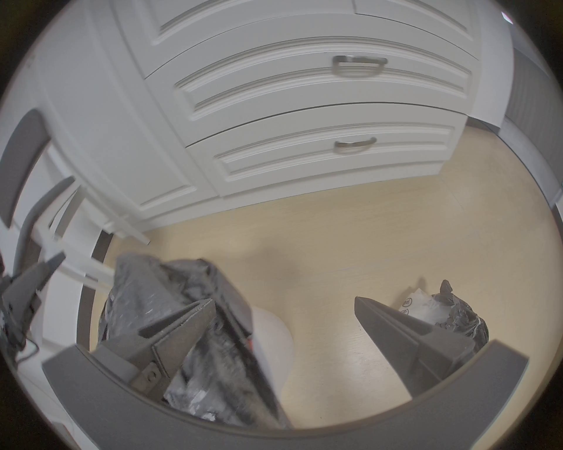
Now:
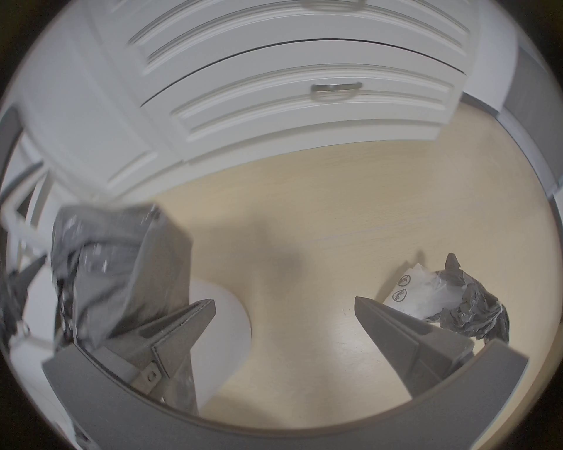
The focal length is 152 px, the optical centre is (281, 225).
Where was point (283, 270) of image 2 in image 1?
[311, 295]
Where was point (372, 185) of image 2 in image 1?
[382, 223]
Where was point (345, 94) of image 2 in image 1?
[361, 147]
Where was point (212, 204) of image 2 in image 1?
[245, 236]
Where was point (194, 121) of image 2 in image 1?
[234, 166]
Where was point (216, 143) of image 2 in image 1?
[251, 184]
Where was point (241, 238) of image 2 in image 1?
[274, 267]
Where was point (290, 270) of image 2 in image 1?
[316, 295]
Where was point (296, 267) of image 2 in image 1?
[321, 292]
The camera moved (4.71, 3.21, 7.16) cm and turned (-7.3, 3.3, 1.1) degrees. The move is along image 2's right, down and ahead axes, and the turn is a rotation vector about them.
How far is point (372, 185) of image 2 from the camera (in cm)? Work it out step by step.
Match in image 1: (382, 223)
Lens distortion: too large to triangulate
Depth by eye ≈ 31.0 cm
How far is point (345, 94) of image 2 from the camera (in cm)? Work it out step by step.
Match in image 1: (361, 147)
Lens distortion: too large to triangulate
Depth by eye ≈ 24.2 cm
